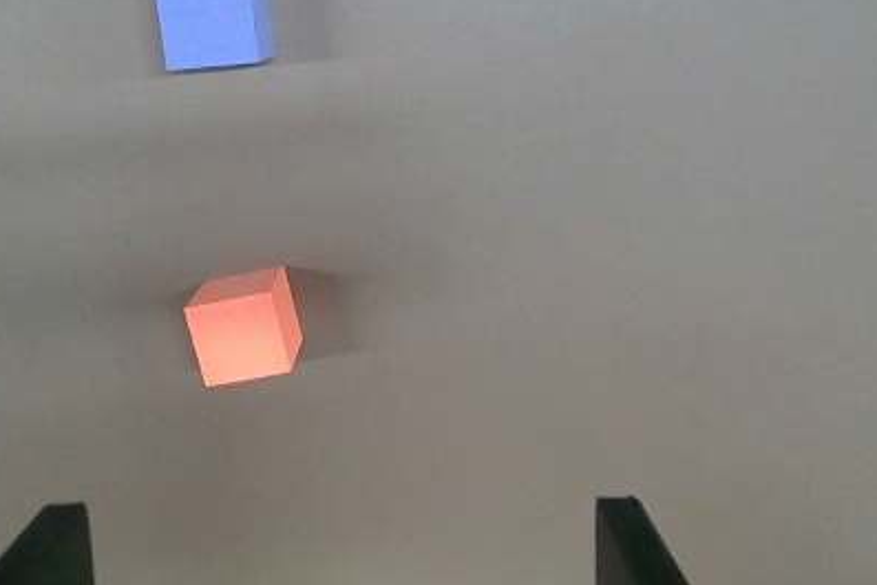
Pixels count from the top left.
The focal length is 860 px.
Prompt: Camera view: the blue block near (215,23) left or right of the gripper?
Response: Left.

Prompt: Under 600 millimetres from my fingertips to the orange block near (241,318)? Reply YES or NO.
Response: YES.

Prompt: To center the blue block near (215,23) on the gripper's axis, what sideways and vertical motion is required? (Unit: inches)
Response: Left: 4 inches, up: 5 inches.

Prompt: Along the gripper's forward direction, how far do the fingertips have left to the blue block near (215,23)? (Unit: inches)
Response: 15 inches.

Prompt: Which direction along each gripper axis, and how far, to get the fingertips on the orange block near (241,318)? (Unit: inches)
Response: Left: 4 inches, down: 3 inches, forward: 16 inches.

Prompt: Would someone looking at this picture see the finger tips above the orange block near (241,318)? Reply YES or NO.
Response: NO.

